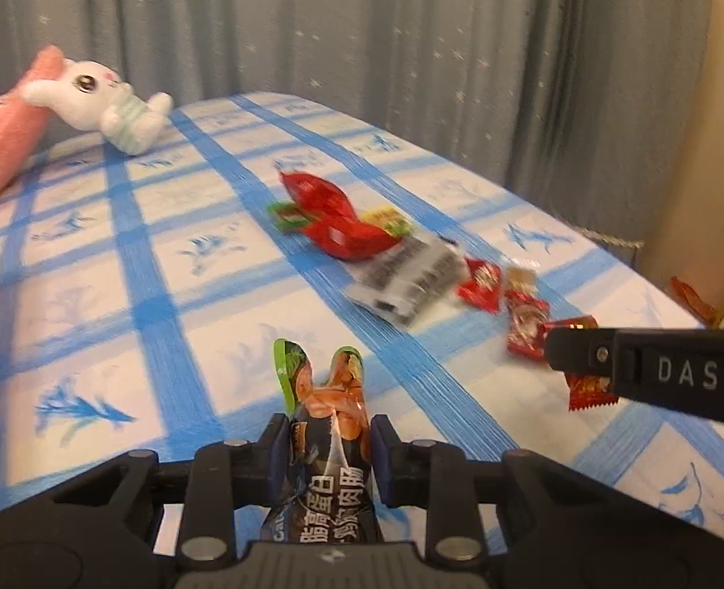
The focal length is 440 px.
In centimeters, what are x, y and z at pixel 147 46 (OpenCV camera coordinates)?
(-36.2, -43.8, 60.0)

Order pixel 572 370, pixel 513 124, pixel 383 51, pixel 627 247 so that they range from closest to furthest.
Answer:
pixel 572 370, pixel 383 51, pixel 513 124, pixel 627 247

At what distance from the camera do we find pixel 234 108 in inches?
25.00

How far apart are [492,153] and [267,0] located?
2.381ft

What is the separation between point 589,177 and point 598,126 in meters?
0.153

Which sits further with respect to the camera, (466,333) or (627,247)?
(627,247)

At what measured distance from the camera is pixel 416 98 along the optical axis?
3.446 feet

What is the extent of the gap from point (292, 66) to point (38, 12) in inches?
20.41

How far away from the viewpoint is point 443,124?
1.104 meters

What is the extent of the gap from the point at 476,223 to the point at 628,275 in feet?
0.451

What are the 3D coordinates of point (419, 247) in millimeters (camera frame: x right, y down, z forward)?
(38, -31, 283)

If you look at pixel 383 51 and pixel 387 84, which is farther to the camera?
pixel 387 84

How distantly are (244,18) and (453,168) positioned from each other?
55.8cm

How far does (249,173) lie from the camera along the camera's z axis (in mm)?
416

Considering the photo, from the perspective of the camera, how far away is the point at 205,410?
199 mm

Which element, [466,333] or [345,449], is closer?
[345,449]

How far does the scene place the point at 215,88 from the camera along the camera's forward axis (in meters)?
0.728

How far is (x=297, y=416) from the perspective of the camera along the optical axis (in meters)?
0.142

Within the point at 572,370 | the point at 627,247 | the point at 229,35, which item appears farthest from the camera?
the point at 627,247

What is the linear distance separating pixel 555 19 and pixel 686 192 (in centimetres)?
69.9

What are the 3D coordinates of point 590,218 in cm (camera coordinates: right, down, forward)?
(68.6, -23.4, 116.5)

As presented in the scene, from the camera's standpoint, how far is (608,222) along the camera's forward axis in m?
1.155

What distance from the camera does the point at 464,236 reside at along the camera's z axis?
13.32 inches
